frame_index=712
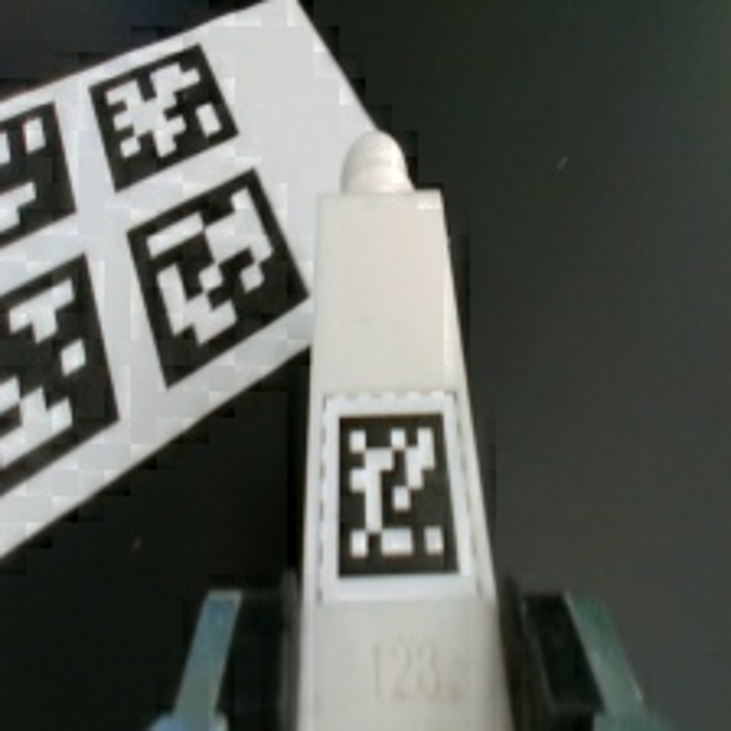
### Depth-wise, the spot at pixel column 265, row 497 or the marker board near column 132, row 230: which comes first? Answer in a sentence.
The nearer one is the spot at pixel column 265, row 497.

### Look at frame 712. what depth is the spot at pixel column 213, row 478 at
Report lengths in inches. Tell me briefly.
5.6 in.

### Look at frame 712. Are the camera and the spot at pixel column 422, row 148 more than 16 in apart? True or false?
False

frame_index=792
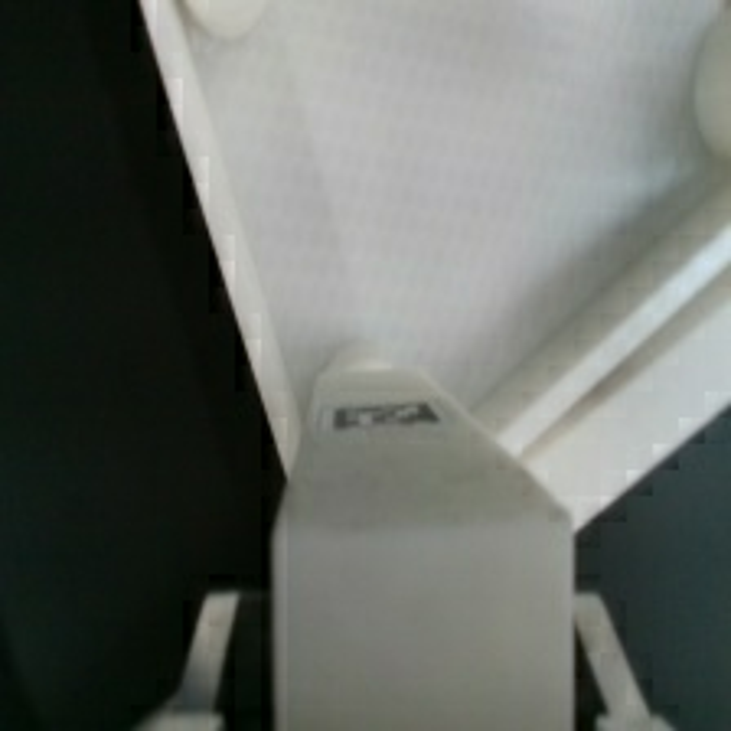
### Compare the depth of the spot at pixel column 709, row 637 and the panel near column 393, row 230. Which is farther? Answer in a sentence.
I'd go with the spot at pixel column 709, row 637.

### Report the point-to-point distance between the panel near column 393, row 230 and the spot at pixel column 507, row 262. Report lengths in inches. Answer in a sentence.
I get 1.8 in.

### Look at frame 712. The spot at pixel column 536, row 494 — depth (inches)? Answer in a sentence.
It's about 5.8 in away.

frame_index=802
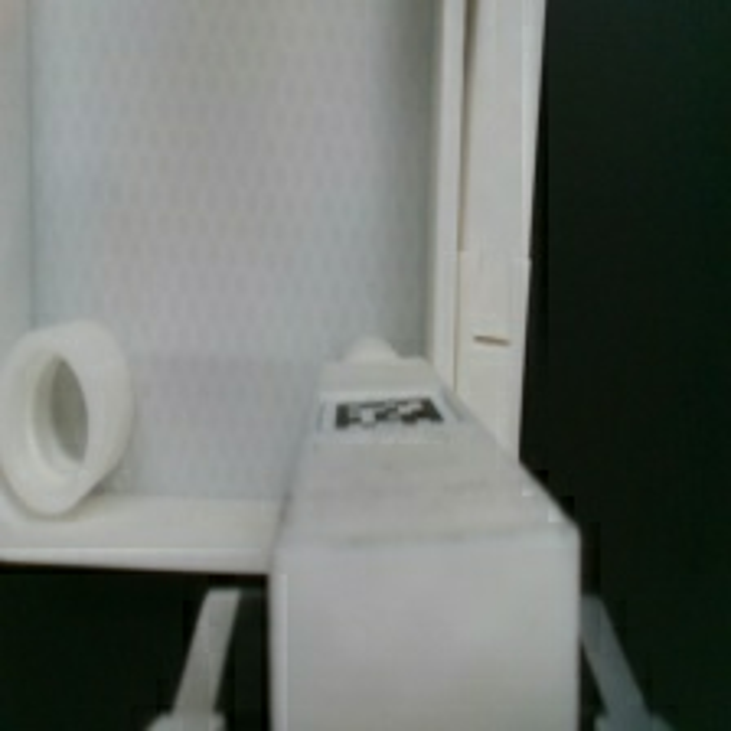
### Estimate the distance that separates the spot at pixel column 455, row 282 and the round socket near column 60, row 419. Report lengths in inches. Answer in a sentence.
The distance is about 5.7 in.

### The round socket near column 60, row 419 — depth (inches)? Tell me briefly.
Maybe 7.4 in.

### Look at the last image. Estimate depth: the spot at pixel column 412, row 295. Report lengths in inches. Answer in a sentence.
I'd say 7.4 in.

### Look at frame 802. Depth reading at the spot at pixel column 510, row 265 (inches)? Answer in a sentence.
That's 6.3 in.

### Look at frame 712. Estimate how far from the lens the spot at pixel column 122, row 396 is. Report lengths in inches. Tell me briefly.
Close to 6.0 in.

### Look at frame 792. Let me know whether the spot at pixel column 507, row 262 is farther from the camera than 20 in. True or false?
False

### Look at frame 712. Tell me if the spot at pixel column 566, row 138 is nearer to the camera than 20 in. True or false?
True

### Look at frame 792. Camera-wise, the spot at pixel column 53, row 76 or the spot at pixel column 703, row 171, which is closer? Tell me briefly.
The spot at pixel column 53, row 76, I think.

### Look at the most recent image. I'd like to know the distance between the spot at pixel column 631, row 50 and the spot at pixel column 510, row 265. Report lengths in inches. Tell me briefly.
Straight line: 2.7 in.

